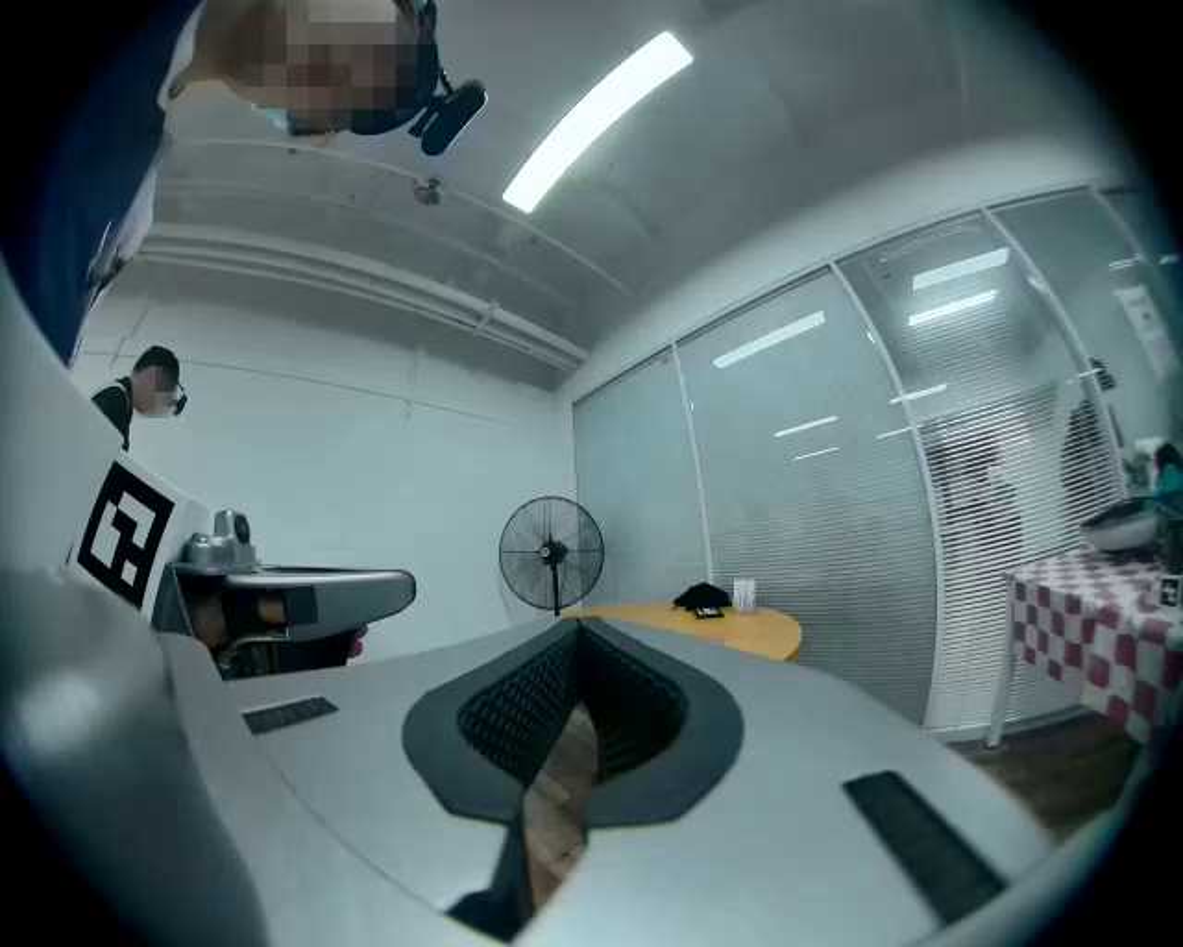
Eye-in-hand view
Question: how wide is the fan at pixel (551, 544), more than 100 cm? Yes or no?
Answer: No

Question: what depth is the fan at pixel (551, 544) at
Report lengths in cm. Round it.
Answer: 179 cm.

